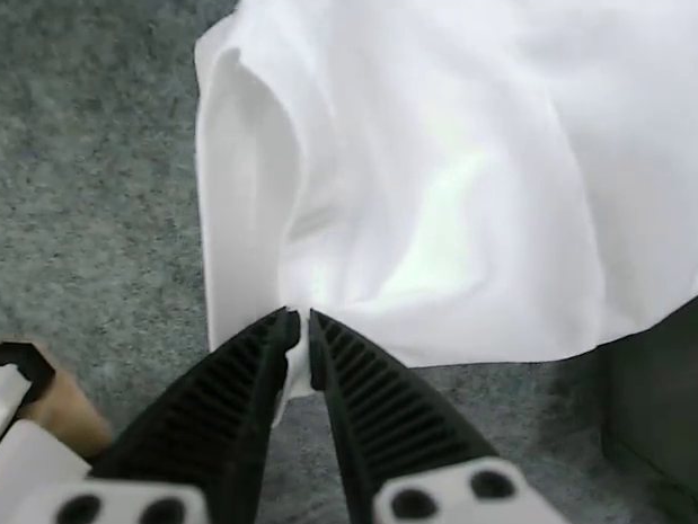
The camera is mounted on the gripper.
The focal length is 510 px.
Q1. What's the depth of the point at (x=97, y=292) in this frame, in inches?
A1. About 6.1 in.

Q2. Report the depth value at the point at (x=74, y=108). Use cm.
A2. It's 13.4 cm away.

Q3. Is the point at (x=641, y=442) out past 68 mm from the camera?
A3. yes

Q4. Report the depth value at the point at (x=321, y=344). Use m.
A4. Roughly 0.120 m from the viewpoint.

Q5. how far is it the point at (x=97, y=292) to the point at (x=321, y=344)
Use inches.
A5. About 3.1 in apart.

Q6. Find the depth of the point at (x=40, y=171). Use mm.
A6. The depth is 140 mm.

